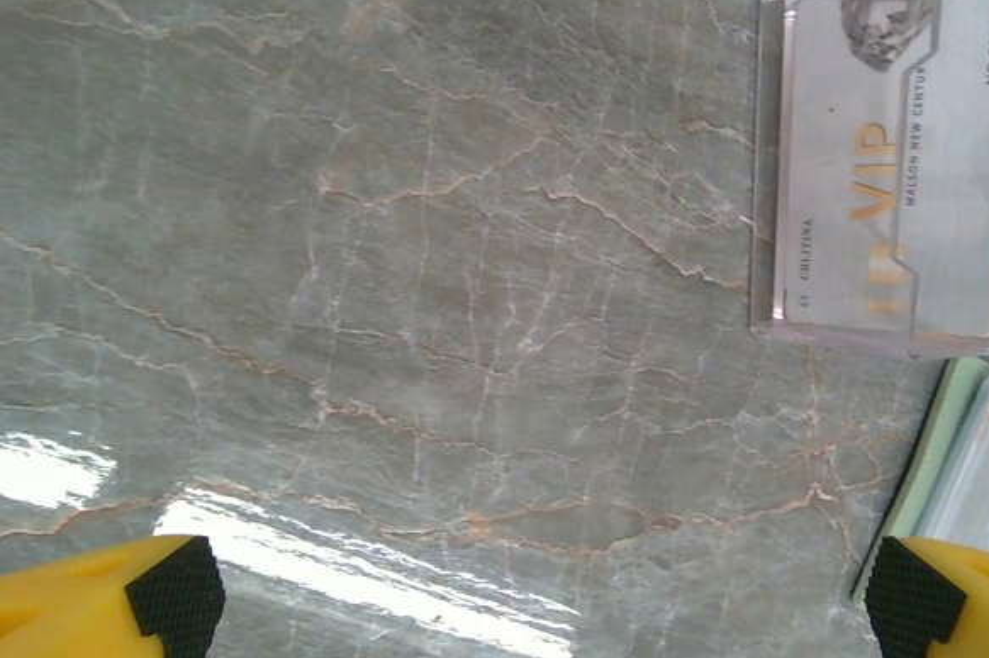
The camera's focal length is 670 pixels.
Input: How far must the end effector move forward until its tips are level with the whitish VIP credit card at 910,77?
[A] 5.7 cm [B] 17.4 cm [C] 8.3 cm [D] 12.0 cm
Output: D
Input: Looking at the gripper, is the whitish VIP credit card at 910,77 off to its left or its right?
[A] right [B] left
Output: A
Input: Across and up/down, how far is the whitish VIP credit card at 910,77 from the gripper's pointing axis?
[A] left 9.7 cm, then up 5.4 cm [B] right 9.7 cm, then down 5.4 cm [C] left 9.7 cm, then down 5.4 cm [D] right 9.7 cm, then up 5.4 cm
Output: D
